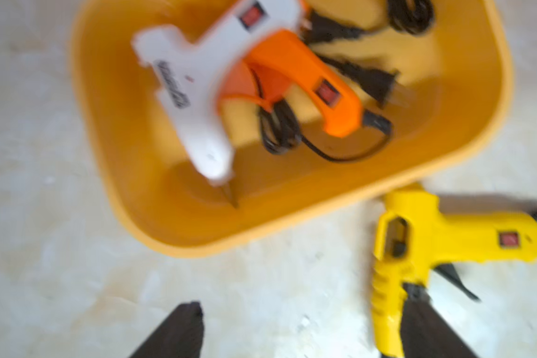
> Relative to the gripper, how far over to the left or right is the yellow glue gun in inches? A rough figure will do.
right by 3 inches
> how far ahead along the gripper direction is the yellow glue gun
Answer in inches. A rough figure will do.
4 inches
